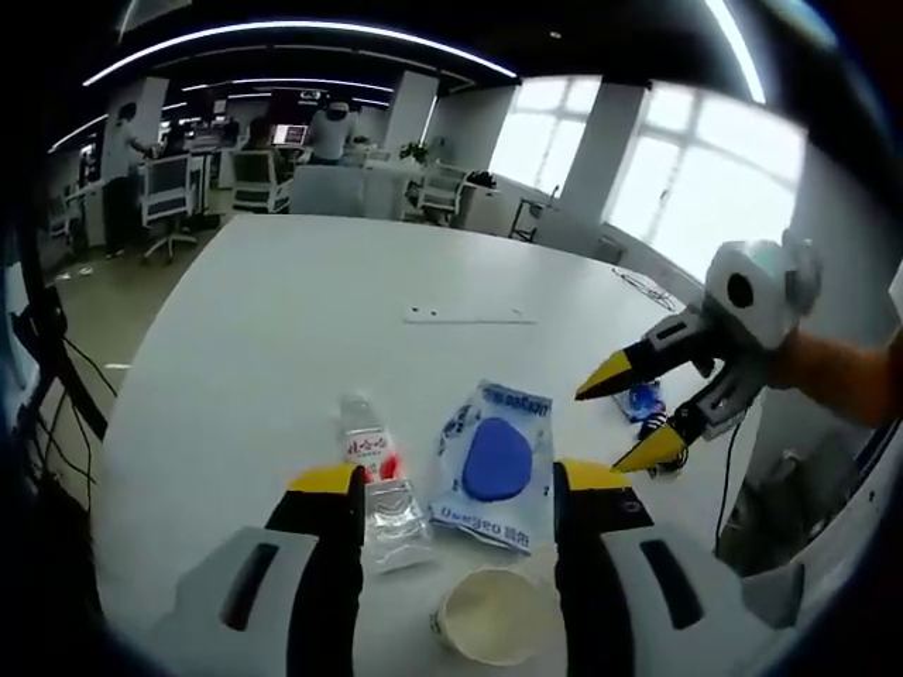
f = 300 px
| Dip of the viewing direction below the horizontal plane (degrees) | 34° |
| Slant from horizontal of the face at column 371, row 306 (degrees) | 0° |
